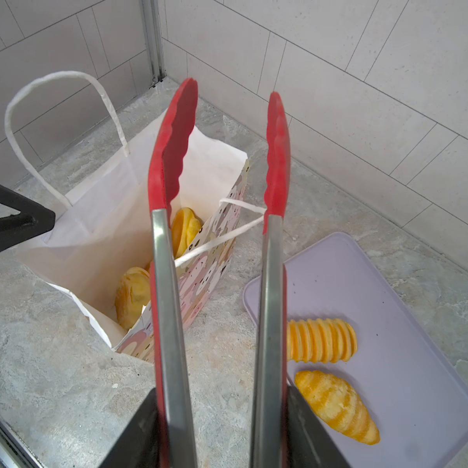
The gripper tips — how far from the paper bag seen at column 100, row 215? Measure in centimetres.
About 25.1 centimeters.

